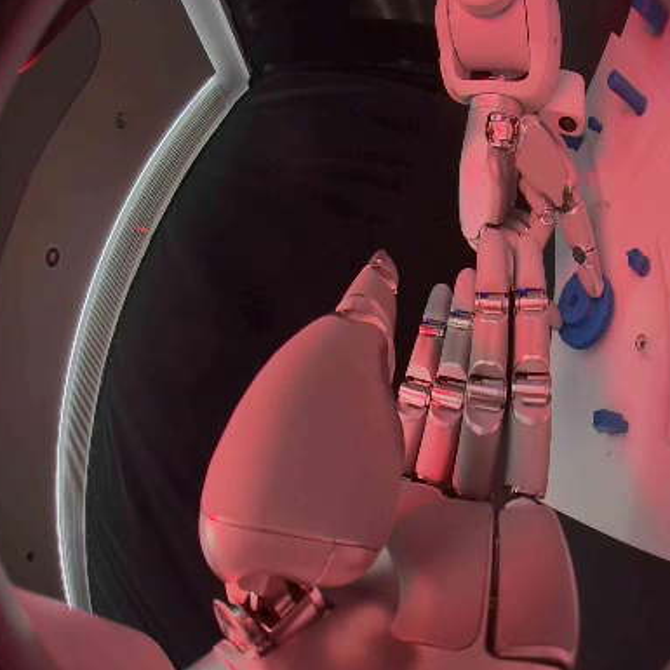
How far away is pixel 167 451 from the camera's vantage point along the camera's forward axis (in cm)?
65.0

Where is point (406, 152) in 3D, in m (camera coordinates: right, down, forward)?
(0.219, -0.482, 0.664)

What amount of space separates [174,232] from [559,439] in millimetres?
1278

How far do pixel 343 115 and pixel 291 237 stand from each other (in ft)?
1.589

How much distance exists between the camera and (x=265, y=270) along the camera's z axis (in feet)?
2.281

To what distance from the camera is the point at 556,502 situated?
12.6cm

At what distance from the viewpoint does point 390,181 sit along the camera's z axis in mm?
652

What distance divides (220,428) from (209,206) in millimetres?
703

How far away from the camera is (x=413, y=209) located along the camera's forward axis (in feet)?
2.001

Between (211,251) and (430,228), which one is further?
(211,251)

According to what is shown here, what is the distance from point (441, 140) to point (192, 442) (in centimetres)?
111.1

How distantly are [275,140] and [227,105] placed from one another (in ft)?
1.898

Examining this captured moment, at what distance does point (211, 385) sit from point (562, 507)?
2.551 feet

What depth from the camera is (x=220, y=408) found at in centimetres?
63.3

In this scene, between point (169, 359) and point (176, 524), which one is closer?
point (176, 524)

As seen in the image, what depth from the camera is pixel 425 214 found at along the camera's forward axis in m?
0.596

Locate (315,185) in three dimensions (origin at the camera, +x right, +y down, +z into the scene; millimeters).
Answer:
(-71, -392, 724)

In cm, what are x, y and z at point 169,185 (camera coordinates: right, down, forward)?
(-84.6, -59.1, 95.3)

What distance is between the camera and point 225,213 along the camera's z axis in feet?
2.683

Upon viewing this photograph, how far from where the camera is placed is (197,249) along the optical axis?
81.7 cm
